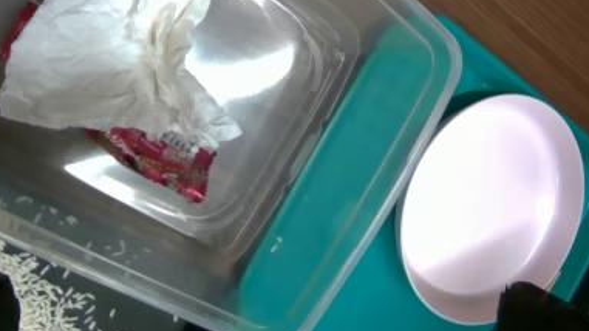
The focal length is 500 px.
**Question:** Can you tell me which is farther away, the spot at pixel x=438, y=313 or the spot at pixel x=33, y=0?
A. the spot at pixel x=33, y=0
B. the spot at pixel x=438, y=313
**Answer:** B

**Question:** What's the length of the vector from the spot at pixel x=427, y=174 to the spot at pixel x=33, y=0?
A. 106.7 inches
B. 11.5 inches
C. 24.1 inches
D. 50.7 inches
**Answer:** B

**Question:** Under 8 inches from the camera, the spot at pixel x=527, y=34?
A. Yes
B. No
**Answer:** B

**Question:** What is the distance between the camera and the spot at pixel x=413, y=223?
A. 25.7 inches
B. 42.7 inches
C. 71.0 inches
D. 15.4 inches
**Answer:** D

**Question:** Could you work out the distance between the spot at pixel x=274, y=238 and the spot at pixel x=527, y=34?
A. 19.7 inches
B. 36.9 inches
C. 10.5 inches
**Answer:** C

**Question:** Range to the spot at pixel x=427, y=174?
A. 15.3 inches
B. 1.8 inches
C. 3.7 inches
D. 7.5 inches
**Answer:** A

**Question:** Is the distance from the camera to the spot at pixel x=317, y=274 greater than the distance to the spot at pixel x=274, y=238?
A. No
B. Yes
**Answer:** A

**Question:** How distant is the spot at pixel x=317, y=274 from the spot at pixel x=413, y=223?
A. 11.0 inches
B. 2.8 inches
C. 1.4 inches
D. 5.6 inches
**Answer:** D

